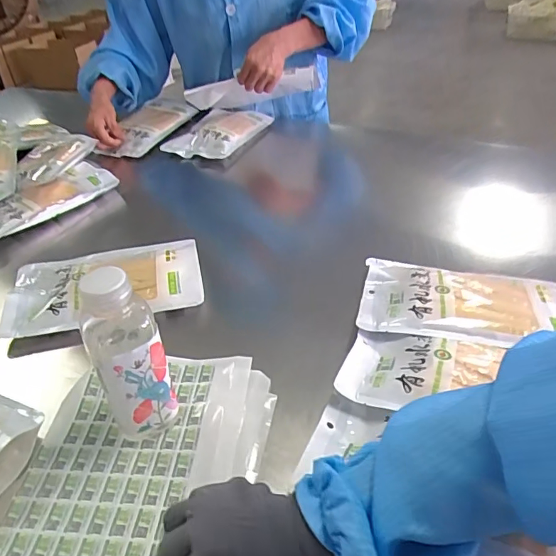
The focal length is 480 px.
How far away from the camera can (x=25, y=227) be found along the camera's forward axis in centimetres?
78.1

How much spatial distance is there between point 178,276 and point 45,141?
23.49 inches

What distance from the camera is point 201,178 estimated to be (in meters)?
1.171

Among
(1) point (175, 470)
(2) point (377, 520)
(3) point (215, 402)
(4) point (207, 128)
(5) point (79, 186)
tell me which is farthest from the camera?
(4) point (207, 128)

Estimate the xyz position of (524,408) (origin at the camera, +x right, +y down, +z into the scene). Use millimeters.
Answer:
(141, 75, 274)

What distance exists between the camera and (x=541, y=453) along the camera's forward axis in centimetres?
26.2

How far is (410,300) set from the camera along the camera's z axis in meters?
0.579

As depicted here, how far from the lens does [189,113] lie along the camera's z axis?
118.8 centimetres

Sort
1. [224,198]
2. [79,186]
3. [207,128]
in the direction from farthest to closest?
[224,198] → [207,128] → [79,186]

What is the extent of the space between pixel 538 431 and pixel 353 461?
15.5 centimetres

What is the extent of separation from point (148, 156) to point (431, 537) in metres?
0.915

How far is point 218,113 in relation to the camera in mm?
1162

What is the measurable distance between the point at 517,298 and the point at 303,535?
404mm

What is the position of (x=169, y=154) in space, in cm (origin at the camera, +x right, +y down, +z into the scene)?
(-23.2, -26.3, 102.6)

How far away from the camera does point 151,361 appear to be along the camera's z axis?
42.9 centimetres

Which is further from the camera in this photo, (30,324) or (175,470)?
(30,324)

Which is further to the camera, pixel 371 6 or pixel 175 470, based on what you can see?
pixel 371 6

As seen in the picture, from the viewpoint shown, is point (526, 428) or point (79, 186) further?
point (79, 186)

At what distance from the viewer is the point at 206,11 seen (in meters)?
1.027

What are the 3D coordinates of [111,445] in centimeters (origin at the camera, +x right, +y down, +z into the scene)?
(-16.6, 16.7, 47.9)

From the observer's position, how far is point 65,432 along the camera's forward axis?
0.490 m

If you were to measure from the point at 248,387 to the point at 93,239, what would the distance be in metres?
0.506

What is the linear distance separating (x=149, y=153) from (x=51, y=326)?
1.763 feet
